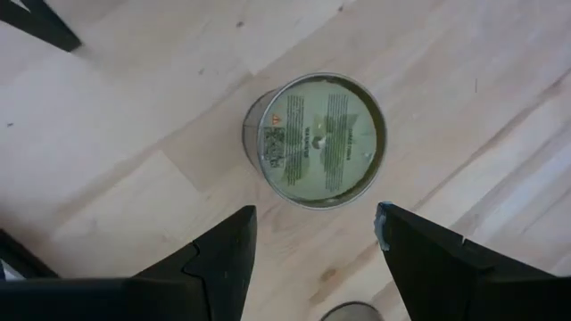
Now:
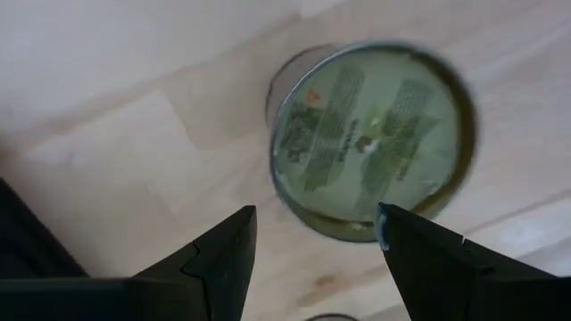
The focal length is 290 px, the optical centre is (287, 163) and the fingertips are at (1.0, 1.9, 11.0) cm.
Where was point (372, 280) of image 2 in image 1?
[365, 263]
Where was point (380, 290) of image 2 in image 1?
[375, 269]
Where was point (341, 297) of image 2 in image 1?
[346, 286]
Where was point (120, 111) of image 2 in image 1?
[130, 177]
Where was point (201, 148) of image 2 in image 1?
[200, 188]
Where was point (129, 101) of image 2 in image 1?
[136, 166]
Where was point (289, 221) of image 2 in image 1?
[284, 230]
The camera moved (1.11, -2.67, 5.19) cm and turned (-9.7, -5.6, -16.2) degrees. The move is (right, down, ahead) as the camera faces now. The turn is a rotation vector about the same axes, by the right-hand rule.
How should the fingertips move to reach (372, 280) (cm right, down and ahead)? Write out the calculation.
In image 1: (365, 263)
Lens distortion: small
With the camera's turn undone = (365, 263) rotated by (9.7, 5.6, 16.2) degrees = (367, 234)
Parallax in y = 234 - 280 = -46 px
Pixels from centre = 234 - 163 = 71 px
Depth = (focal length × move down - pixels from centre × move ahead) / parallax = (290 × (-2.67) - 71 × 5.19) / (-46) = (-774.3 - 368.49) / (-46) = -1142.79 / (-46) = 24.8 cm
Right of the camera = (x - centre x) × depth / focal length = (372 - 287) × 24.8 / 290 = 7.3 cm
Down from the camera = (y - centre y) × depth / focal length = (280 - 163) × 24.8 / 290 = 10.0 cm
From the fingertips = (right, down, depth) - fingertips = (7.3, 10.0, 24.8) - (1.0, 1.9, 11.0) = (6.3, 8.1, 13.8) cm
Between the fingers? no
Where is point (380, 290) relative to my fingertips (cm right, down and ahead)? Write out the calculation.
In image 1: (375, 269)
Lens distortion: small
With the camera's turn undone = (375, 269) rotated by (9.7, 5.6, 16.2) degrees = (375, 242)
Parallax in y = 242 - 290 = -48 px
Pixels from centre = 242 - 163 = 79 px
Depth = (focal length × move down - pixels from centre × move ahead) / parallax = (290 × (-2.67) - 79 × 5.19) / (-48) = (-774.3 - 410.01) / (-48) = -1184.31 / (-48) = 24.7 cm
Right of the camera = (x - centre x) × depth / focal length = (380 - 287) × 24.7 / 290 = 7.9 cm
Down from the camera = (y - centre y) × depth / focal length = (290 - 163) × 24.7 / 290 = 10.8 cm
From the fingertips = (right, down, depth) - fingertips = (7.9, 10.8, 24.7) - (1.0, 1.9, 11.0) = (6.9, 8.9, 13.7) cm
Between the fingers? no
